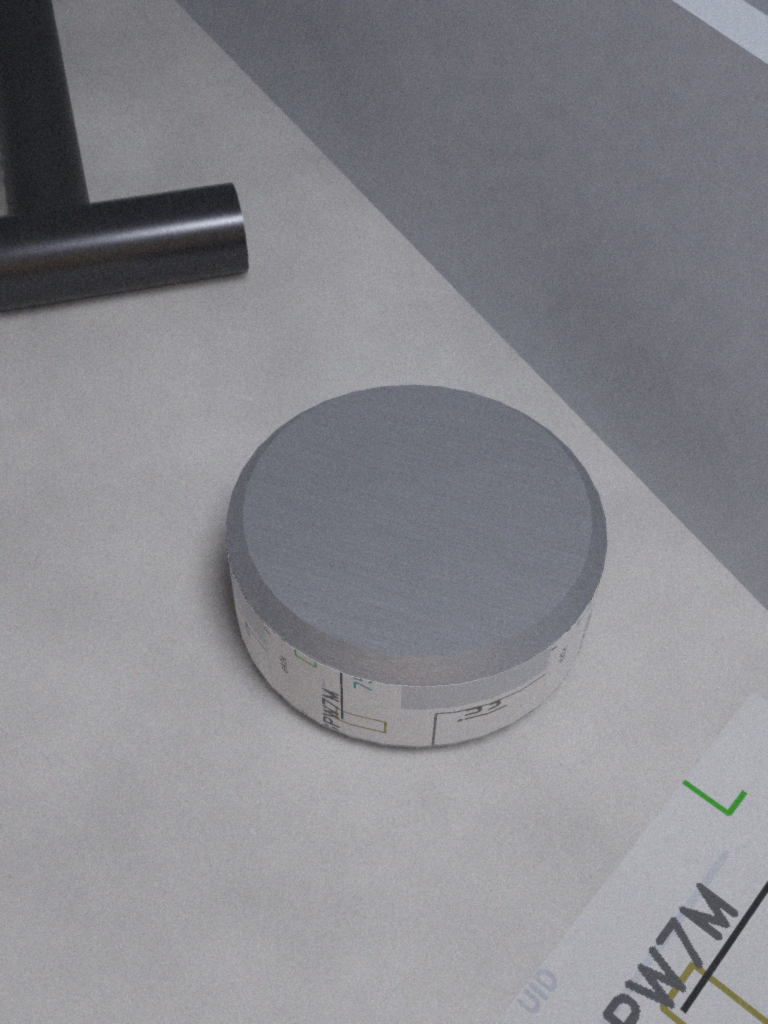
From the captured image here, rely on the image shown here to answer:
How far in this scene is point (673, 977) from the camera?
0.228 metres

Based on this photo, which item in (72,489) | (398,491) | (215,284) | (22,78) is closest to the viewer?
(398,491)

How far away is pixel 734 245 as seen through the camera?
0.242m

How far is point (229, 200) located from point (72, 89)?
0.408 ft

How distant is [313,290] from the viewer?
0.356 metres

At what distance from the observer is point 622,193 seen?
10.54 inches

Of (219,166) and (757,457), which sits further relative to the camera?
(219,166)

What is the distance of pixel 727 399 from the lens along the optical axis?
26.4cm

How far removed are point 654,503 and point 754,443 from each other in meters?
0.046

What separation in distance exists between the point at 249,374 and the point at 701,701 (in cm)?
15.3

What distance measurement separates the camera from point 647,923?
0.235 metres

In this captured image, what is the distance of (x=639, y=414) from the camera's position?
0.298 meters

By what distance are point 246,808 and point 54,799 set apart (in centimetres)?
4.1

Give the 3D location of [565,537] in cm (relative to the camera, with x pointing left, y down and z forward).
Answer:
(-3.9, 0.6, 25.2)

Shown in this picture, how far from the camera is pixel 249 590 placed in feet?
0.806

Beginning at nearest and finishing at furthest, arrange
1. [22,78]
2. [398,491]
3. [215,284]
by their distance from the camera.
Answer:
1. [398,491]
2. [215,284]
3. [22,78]

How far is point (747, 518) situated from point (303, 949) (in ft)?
0.461

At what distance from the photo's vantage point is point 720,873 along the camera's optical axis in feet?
0.792

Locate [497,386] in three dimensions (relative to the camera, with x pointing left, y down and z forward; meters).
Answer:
(-0.032, -0.036, 0.331)

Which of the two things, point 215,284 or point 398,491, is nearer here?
point 398,491

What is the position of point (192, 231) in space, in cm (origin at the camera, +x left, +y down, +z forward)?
(5.6, -8.1, 33.8)

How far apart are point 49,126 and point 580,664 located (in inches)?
9.33
